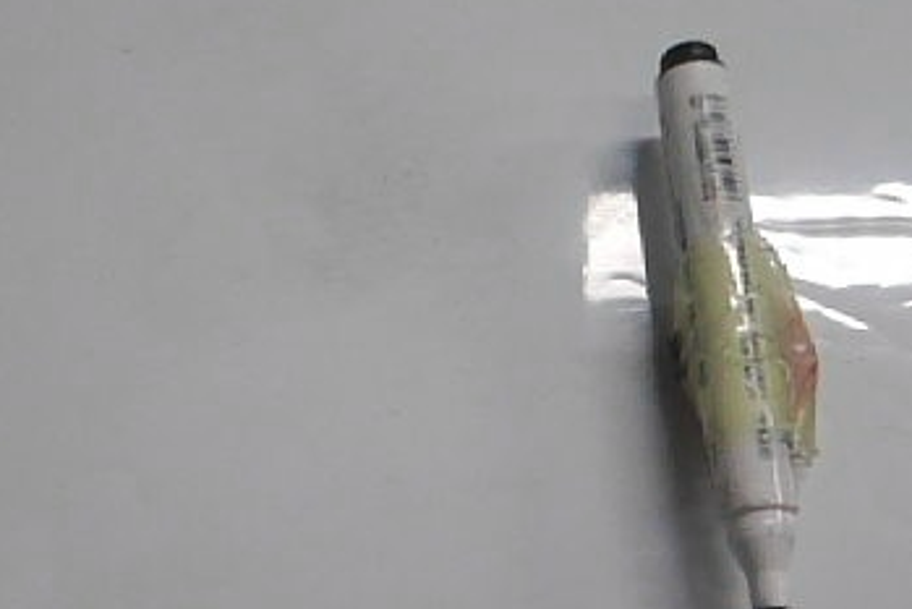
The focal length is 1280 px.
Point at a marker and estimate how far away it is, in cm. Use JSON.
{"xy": [740, 330], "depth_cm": 25.0}
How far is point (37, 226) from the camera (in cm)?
28.4
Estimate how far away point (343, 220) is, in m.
0.287
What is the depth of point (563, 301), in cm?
28.2
